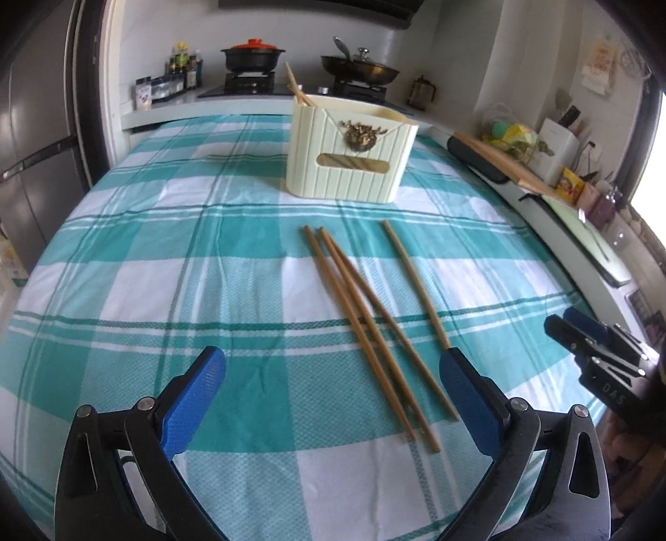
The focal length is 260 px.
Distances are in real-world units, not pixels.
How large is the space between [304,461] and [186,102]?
885mm

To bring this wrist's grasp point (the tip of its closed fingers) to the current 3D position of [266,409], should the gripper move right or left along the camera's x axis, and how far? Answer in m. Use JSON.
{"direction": "left", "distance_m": 0.043}

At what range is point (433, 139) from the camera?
0.724m

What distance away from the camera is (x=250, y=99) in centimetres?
58.2

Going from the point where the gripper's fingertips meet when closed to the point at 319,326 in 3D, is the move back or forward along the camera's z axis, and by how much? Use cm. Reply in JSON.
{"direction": "forward", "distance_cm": 7.3}

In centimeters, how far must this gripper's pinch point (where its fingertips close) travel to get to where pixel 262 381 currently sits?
6.9

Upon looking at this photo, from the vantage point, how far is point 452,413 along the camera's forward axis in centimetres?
16.2

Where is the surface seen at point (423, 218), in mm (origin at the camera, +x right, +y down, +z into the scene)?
(134, -83, 353)

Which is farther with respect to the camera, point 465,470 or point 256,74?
point 256,74

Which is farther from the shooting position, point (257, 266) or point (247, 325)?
point (257, 266)

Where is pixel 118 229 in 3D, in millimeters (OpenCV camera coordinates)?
(-267, -57, 236)

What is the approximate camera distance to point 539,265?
1.111 ft

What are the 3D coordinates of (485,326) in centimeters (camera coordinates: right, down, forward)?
(16.2, 5.3, 23.1)

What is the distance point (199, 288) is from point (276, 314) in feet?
0.248

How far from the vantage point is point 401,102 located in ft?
3.663

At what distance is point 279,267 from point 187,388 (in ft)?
0.566

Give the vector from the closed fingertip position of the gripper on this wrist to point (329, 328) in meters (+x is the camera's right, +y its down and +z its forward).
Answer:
(-0.001, 0.007, 0.073)

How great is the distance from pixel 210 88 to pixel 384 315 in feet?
3.698

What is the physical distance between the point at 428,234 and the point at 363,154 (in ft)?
0.449

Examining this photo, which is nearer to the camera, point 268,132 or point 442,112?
point 268,132

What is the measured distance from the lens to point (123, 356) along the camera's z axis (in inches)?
5.75

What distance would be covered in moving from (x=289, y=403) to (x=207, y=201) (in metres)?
0.265

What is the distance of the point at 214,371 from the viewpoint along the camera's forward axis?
0.099 m

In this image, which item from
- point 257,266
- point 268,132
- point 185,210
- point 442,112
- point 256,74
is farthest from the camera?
point 442,112

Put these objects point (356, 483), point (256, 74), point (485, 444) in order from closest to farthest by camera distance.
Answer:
1. point (485, 444)
2. point (356, 483)
3. point (256, 74)

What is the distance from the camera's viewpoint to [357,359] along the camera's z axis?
0.187 meters

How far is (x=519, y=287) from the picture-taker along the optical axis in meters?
0.286
